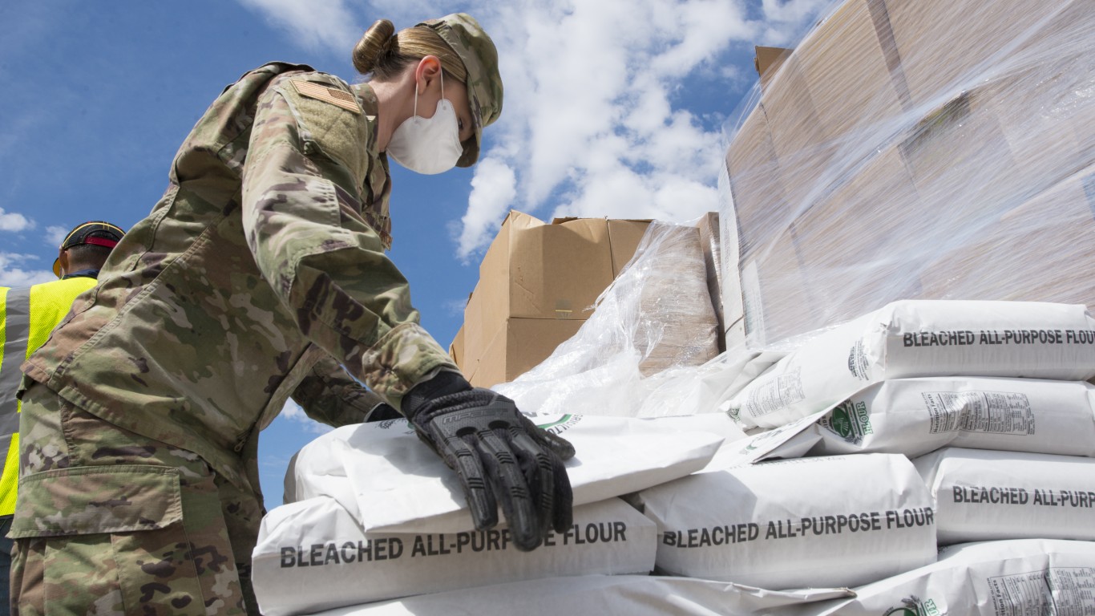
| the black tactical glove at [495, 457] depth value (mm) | 877 |
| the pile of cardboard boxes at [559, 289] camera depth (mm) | 2834 |
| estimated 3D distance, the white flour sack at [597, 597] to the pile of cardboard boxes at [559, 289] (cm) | 185.9 |
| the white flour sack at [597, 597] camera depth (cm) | 100.9 |
